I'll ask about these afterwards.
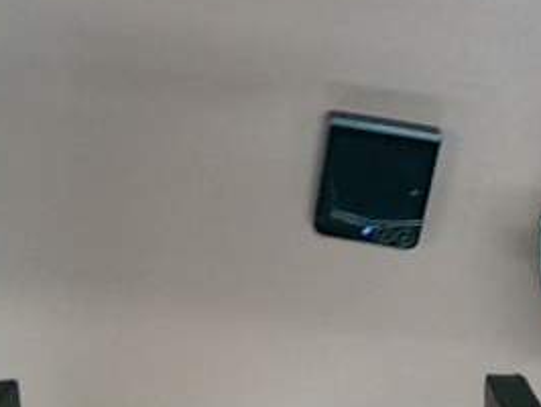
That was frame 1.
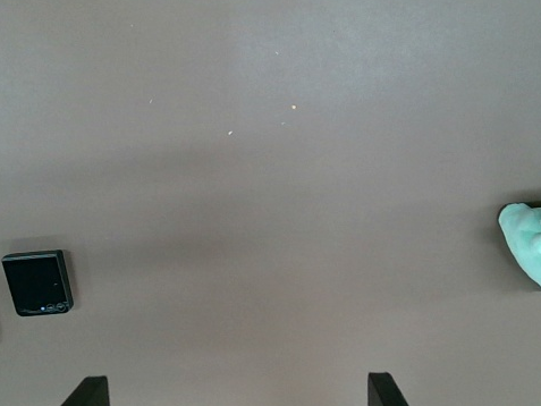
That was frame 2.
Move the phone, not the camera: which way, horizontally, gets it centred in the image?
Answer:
right
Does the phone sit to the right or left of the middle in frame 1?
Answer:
right
